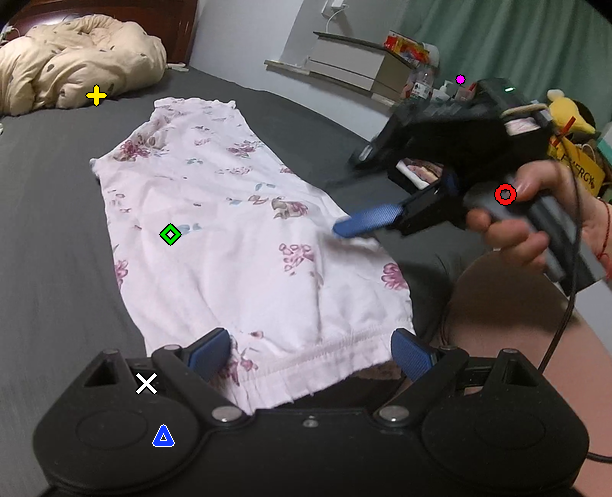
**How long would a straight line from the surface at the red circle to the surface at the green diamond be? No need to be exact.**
Straight line: 248 mm.

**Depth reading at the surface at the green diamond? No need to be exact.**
About 200 mm.

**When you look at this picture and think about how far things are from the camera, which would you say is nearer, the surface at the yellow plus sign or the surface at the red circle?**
The surface at the red circle, by the look of it.

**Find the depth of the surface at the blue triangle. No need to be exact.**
45 mm or so.

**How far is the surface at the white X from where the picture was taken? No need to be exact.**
The depth is 85 mm.

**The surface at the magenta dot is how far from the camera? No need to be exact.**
1004 mm from the camera.

